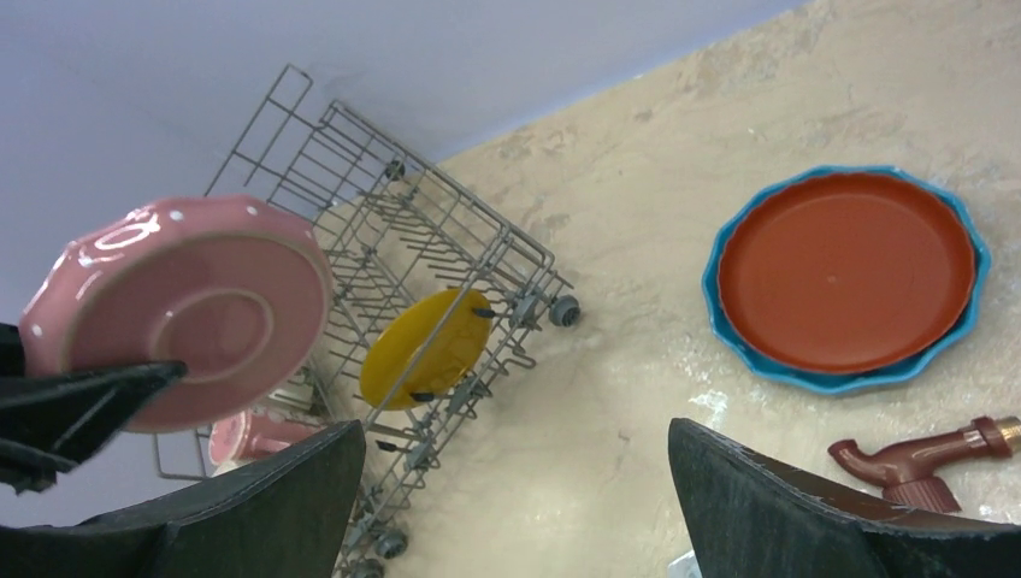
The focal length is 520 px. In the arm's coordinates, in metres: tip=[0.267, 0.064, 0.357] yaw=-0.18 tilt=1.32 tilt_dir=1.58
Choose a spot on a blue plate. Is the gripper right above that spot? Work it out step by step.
Blue plate: pixel (827, 384)
Where the gripper would land: (784, 526)
Gap right in the picture ≈ 0.058 m
Gap up in the picture ≈ 0.091 m
Picture right, in the arm's axes = (cos(yaw), sin(yaw)) = (cos(-0.18), sin(-0.18)) = (0.984, -0.179)
Picture up, in the arm's axes = (-sin(yaw), cos(yaw)) = (0.179, 0.984)
Move = gap right × picture right + gap up × picture up = 0.058 × (0.984, -0.179) + 0.091 × (0.179, 0.984) = (0.073, 0.079) m
New position = tip + move = (0.267, 0.064) + (0.073, 0.079) = (0.340, 0.143) m
Distance to move = √(0.073² + 0.079²) = 0.108 m
Lined up (within 0.02 m)? 0.108 ≥ 0.02, so no
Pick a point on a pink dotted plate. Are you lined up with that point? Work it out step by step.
Pink dotted plate: pixel (196, 283)
Where the gripper would land: (784, 526)
Gap right in the picture ≈ -0.244 m
Gap up in the picture ≈ 0.131 m
Picture right, in the arm's axes = (cos(yaw), sin(yaw)) = (cos(-0.18), sin(-0.18)) = (0.984, -0.179)
Picture up, in the arm's axes = (-sin(yaw), cos(yaw)) = (0.179, 0.984)
Move = gap right × picture right + gap up × picture up = -0.244 × (0.984, -0.179) + 0.131 × (0.179, 0.984) = (-0.217, 0.173) m
New position = tip + move = (0.267, 0.064) + (-0.217, 0.173) = (0.050, 0.237) m
Distance to move = √((-0.217)² + 0.173²) = 0.278 m
Lined up (within 0.02 m)? 0.278 ≥ 0.02, so no
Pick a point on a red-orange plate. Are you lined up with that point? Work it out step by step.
Red-orange plate: pixel (849, 258)
Where the gripper would land: (784, 526)
Gap right in the picture ≈ 0.100 m
Gap up in the picture ≈ 0.192 m
Picture right, in the arm's axes = (cos(yaw), sin(yaw)) = (cos(-0.18), sin(-0.18)) = (0.984, -0.179)
Picture up, in the arm's axes = (-sin(yaw), cos(yaw)) = (0.179, 0.984)
Move = gap right × picture right + gap up × picture up = 0.100 × (0.984, -0.179) + 0.192 × (0.179, 0.984) = (0.133, 0.171) m
New position = tip + move = (0.267, 0.064) + (0.133, 0.171) = (0.400, 0.235) m
Distance to move = √(0.133² + 0.171²) = 0.217 m
Lined up (within 0.02 m)? 0.217 ≥ 0.02, so no
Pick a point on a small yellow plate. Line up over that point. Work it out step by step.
Small yellow plate: pixel (455, 349)
Where the gripper would land: (784, 526)
Gap right in the picture ≈ -0.230 m
Gap up in the picture ≈ 0.162 m
Picture right, in the arm's axes = (cos(yaw), sin(yaw)) = (cos(-0.18), sin(-0.18)) = (0.984, -0.179)
Picture up, in the arm's axes = (-sin(yaw), cos(yaw)) = (0.179, 0.984)
Move = gap right × picture right + gap up × picture up = -0.230 × (0.984, -0.179) + 0.162 × (0.179, 0.984) = (-0.197, 0.201) m
New position = tip + move = (0.267, 0.064) + (-0.197, 0.201) = (0.070, 0.265) m
Distance to move = √((-0.197)² + 0.201²) = 0.281 m
Lined up before the move (within 0.02 m)? 0.281 ≥ 0.02, so no
